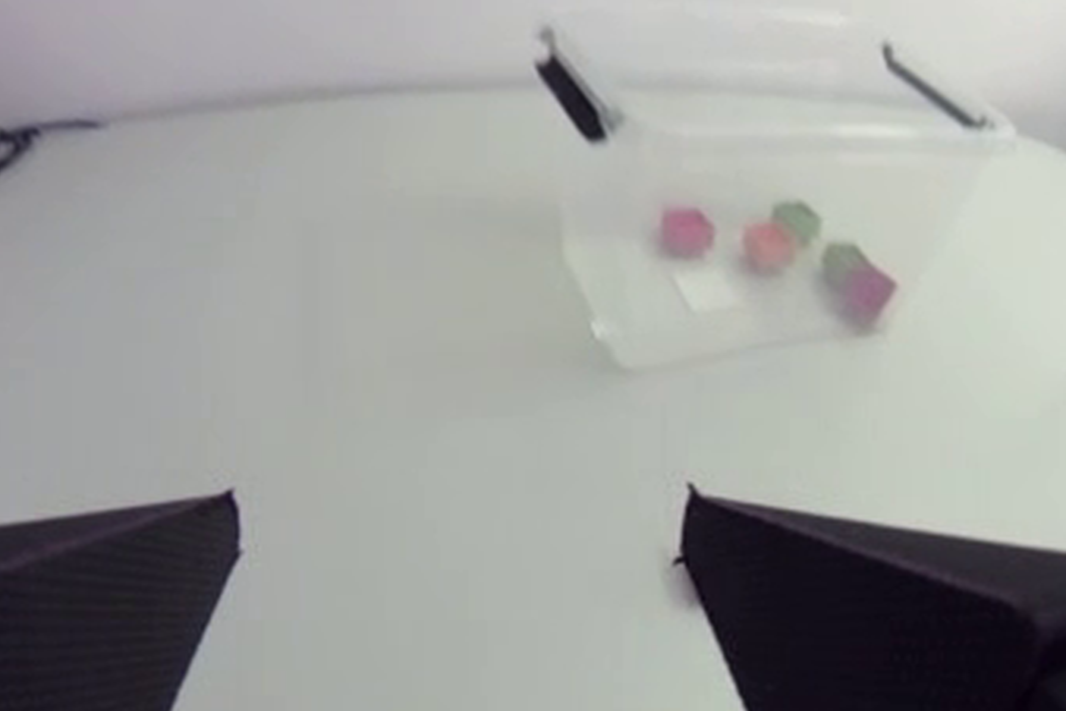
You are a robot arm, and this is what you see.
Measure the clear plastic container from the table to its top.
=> 17.9 cm
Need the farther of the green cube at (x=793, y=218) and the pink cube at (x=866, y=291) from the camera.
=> The pink cube
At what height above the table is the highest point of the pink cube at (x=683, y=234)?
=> 11.8 cm
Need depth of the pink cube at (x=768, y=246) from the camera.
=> 38.1 cm
